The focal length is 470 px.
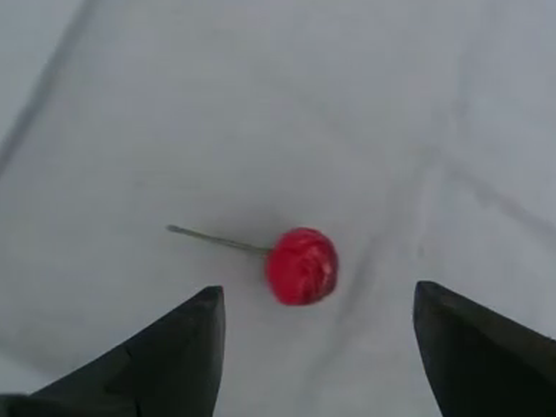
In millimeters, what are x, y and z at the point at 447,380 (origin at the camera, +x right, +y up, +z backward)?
(33, -33, -88)

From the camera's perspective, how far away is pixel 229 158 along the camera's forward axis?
0.144 m

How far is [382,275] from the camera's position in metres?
0.153

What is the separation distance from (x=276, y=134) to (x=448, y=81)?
65mm

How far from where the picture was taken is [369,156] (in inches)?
6.08

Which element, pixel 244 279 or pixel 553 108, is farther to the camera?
pixel 553 108

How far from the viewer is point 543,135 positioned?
0.557 feet

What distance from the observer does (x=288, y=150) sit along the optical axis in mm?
149

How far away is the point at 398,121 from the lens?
0.158 meters

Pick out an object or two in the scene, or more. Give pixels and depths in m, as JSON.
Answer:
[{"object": "small red stemmed cherry", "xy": [300, 265], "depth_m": 0.136}]

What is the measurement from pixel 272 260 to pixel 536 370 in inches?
3.36

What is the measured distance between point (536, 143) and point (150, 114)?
135mm

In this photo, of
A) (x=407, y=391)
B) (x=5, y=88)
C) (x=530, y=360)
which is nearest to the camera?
(x=530, y=360)

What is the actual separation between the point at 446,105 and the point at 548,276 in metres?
0.072

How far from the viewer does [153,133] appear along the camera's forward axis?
0.459ft

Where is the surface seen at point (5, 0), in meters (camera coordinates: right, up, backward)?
(-0.078, 0.059, -0.133)

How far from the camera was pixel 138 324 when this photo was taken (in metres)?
0.136
